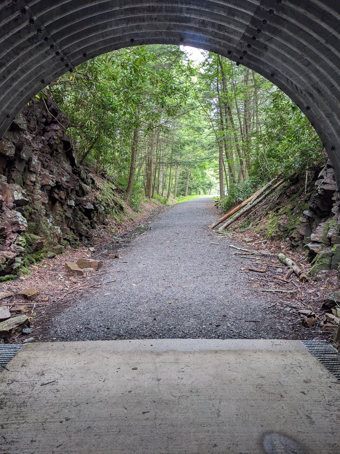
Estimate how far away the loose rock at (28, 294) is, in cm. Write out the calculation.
Edges: (15, 297), (38, 292)
True size ≈ 39.7 cm
Apparent size = sqrt((38 - 15)^2 + (297 - 292)^2) = 24 px
Focal length ≈ 260 px
Distance from the camera = focal length * true size / apparent size = 260 * 39.7 / 24 = 430.1 cm
